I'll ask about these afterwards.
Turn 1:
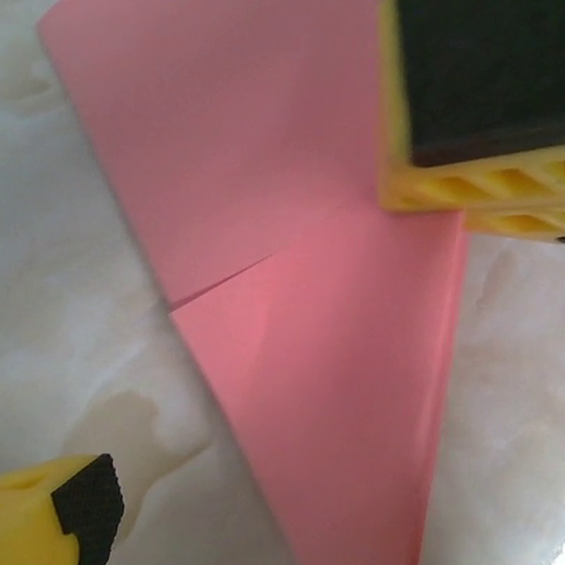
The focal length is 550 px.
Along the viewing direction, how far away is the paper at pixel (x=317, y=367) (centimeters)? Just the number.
14.0
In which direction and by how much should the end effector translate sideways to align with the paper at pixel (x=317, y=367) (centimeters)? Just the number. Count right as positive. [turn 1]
-0.9
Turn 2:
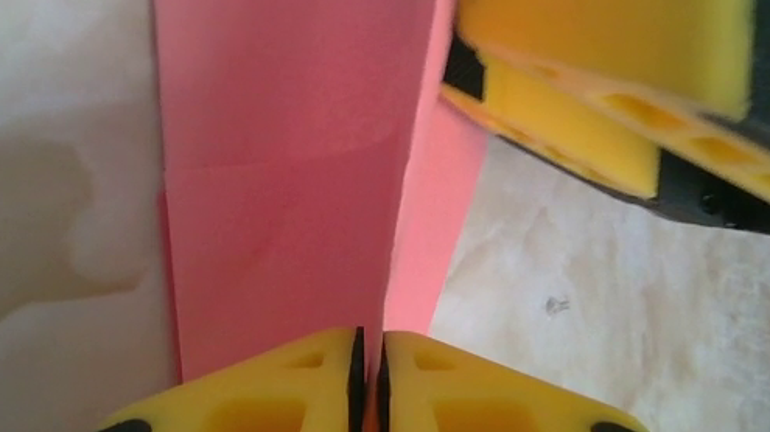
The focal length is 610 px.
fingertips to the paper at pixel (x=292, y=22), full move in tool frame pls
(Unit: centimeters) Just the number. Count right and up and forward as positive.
-1.6, 3.9, 5.0
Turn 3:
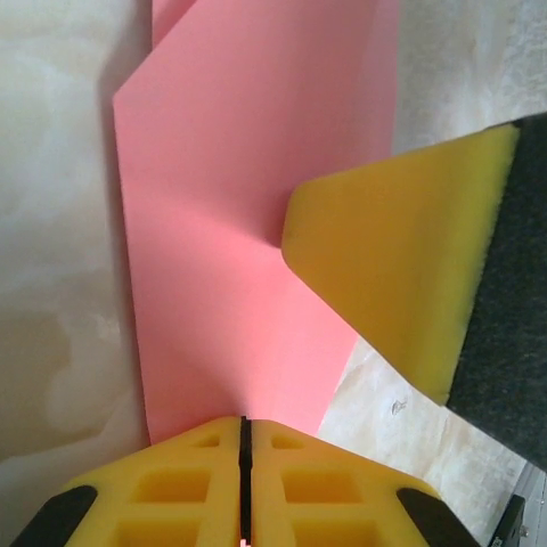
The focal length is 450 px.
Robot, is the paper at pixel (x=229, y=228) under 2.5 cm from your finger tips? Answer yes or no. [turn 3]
no
